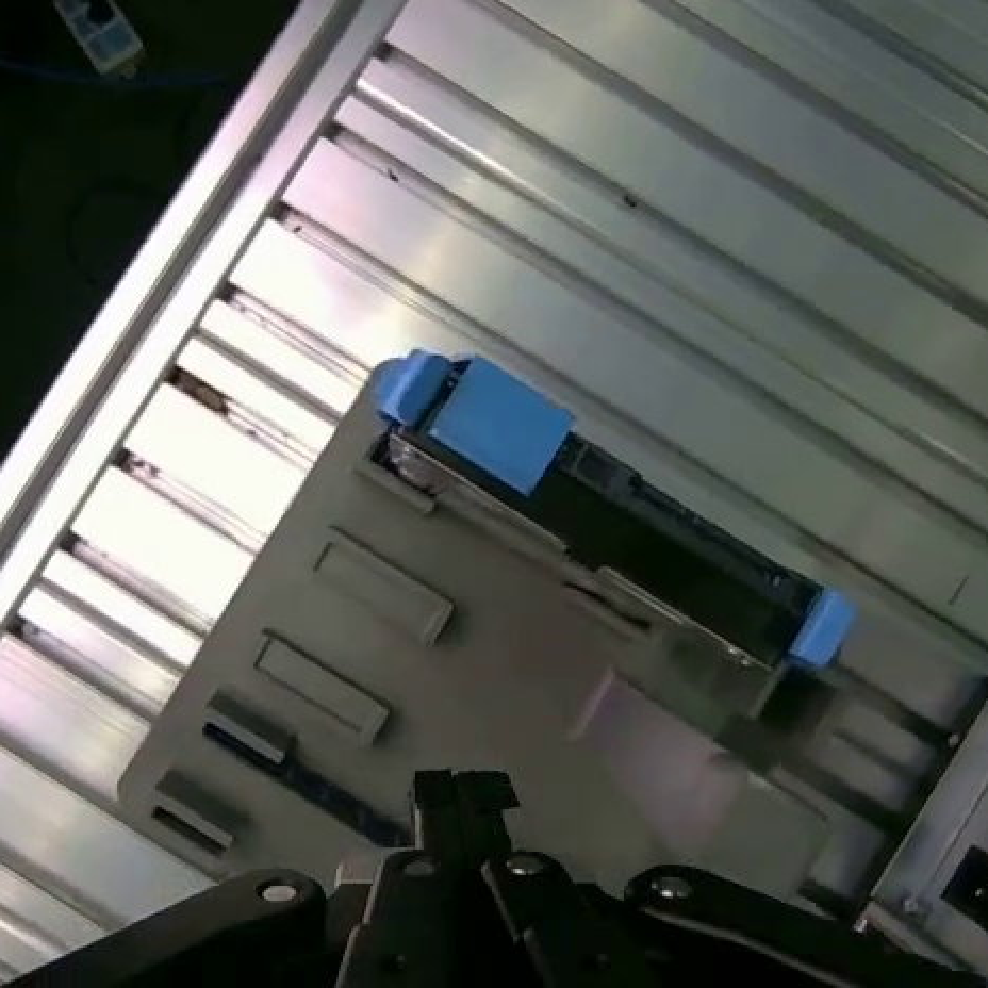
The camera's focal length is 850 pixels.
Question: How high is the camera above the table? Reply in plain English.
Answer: The camera is at 14 in.

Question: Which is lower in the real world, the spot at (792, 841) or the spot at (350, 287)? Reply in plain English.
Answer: It's the spot at (350, 287).

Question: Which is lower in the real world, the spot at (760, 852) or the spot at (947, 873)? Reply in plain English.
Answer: It's the spot at (947, 873).

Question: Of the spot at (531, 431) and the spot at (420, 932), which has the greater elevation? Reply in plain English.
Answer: It's the spot at (420, 932).

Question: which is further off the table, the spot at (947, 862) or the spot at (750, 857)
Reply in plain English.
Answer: The spot at (750, 857) is higher.

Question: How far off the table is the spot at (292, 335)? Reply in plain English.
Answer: It's 0 in up.

